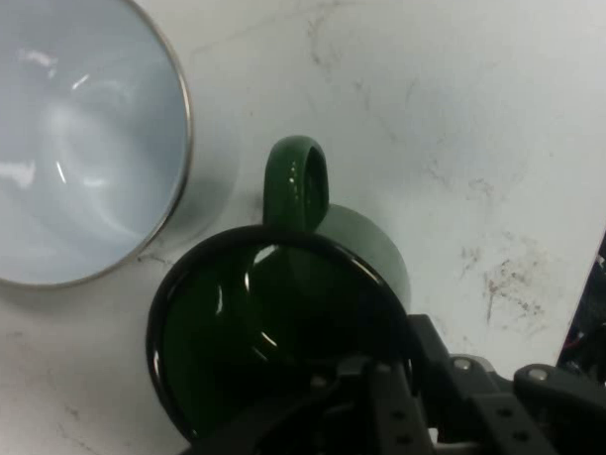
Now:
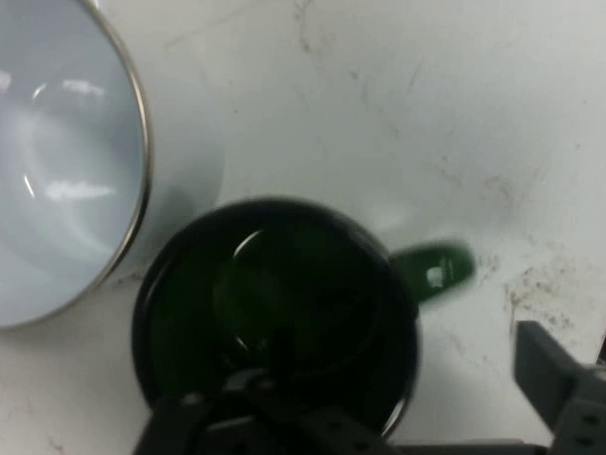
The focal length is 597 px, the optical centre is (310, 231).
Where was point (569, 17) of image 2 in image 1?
[545, 43]
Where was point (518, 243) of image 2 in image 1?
[497, 238]
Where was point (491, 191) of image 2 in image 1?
[475, 192]
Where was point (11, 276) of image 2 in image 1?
[48, 249]
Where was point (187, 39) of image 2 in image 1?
[212, 48]
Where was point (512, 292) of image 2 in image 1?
[490, 281]
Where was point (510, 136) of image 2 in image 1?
[492, 144]
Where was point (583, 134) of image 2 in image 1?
[555, 144]
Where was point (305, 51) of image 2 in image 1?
[316, 62]
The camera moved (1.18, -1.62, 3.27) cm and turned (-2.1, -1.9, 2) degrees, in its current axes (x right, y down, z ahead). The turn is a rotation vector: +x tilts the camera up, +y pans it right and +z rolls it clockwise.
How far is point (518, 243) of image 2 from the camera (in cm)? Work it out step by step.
Same point in image 1: (497, 238)
Lens distortion: small
Corrected for the turn = (497, 238) rotated by (2.1, 1.9, -2) degrees = (519, 209)
Parallax in y = 209 - 243 = -34 px
Pixels from centre = 209 - 231 = -22 px
Depth = (focal length · move down - pixels from centre · move ahead) / parallax = (597 · (-1.62) - (-22) · 3.27) / (-34) = (-967.14 - (-71.94)) / (-34) = -895.2 / (-34) = 26.3 cm
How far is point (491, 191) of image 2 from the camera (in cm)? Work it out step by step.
Same point in image 1: (475, 192)
Lens distortion: small
Corrected for the turn = (475, 192) rotated by (2.1, 1.9, -2) degrees = (495, 163)
Parallax in y = 163 - 191 = -28 px
Pixels from centre = 163 - 231 = -68 px
Depth = (focal length · move down - pixels from centre · move ahead) / parallax = (597 · (-1.62) - (-68) · 3.27) / (-28) = (-967.14 - (-222.36)) / (-28) = -744.78 / (-28) = 26.6 cm
